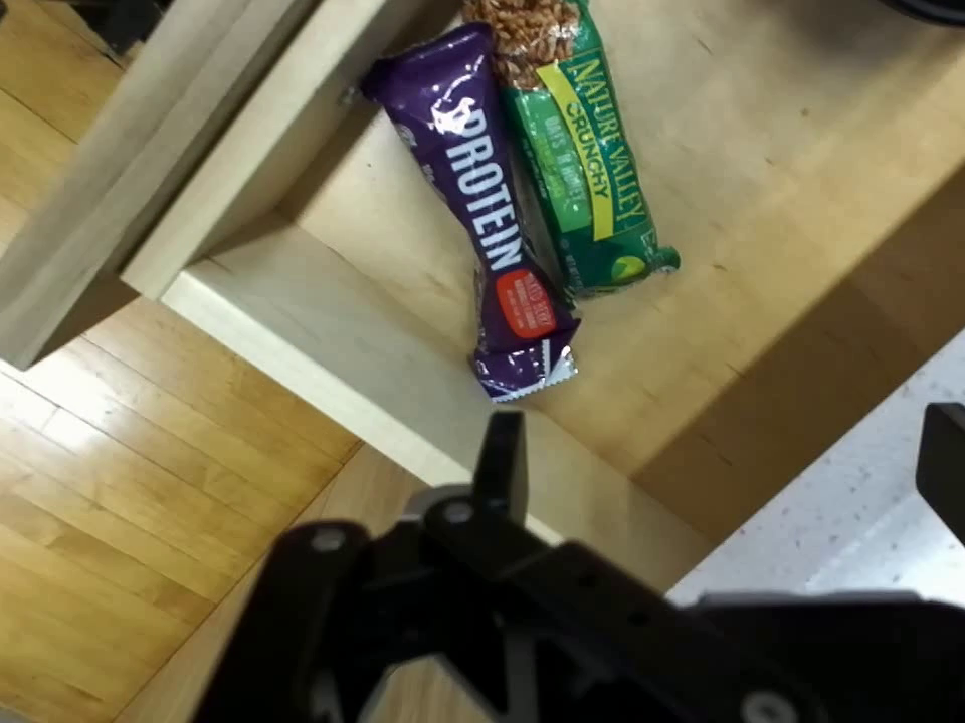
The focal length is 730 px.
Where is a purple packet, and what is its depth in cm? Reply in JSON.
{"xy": [433, 86], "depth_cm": 25.1}
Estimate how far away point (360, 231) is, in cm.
30.2
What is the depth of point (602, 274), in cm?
29.4
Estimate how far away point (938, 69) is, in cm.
29.4
